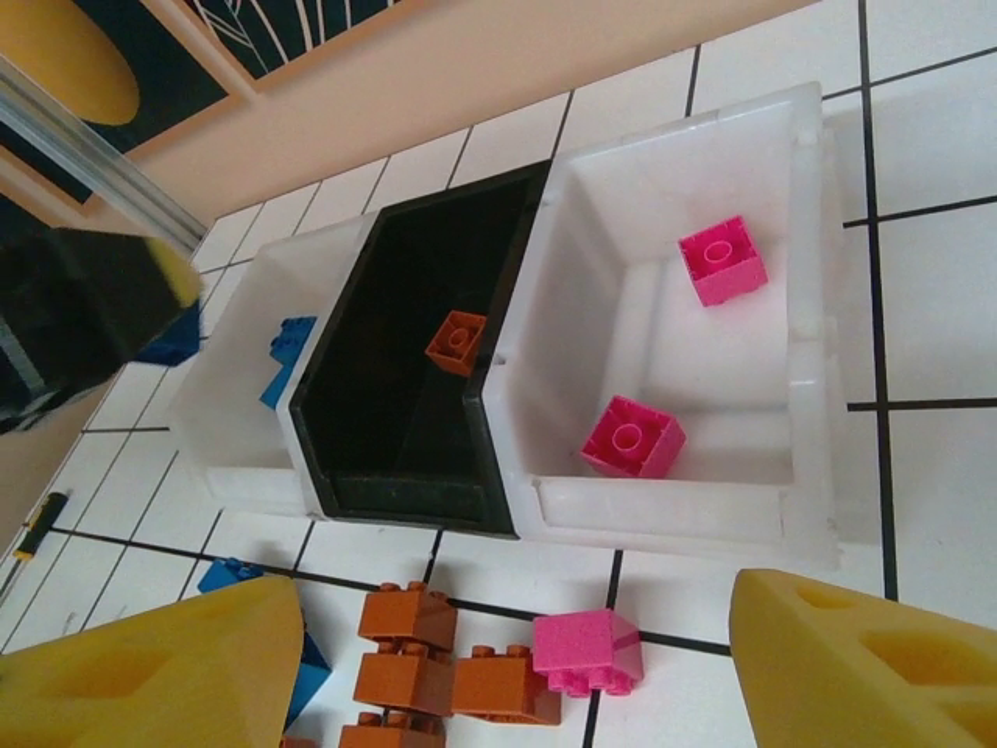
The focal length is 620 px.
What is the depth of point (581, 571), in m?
0.269
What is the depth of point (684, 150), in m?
0.275
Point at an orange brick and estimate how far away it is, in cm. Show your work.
Location: (455, 340)
Edges: (446, 371), (463, 311)
Apparent size = sqrt((463 - 446)**2 + (371 - 311)**2) = 62 px
Actual size ~ 3.7 cm
Distance = focal length * actual size / apparent size = 620 * 3.7 / 62 = 37.0 cm
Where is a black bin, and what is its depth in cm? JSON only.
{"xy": [413, 421], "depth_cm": 36.9}
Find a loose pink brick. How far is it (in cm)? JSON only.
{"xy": [588, 647], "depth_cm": 21.8}
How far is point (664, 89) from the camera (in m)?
0.424
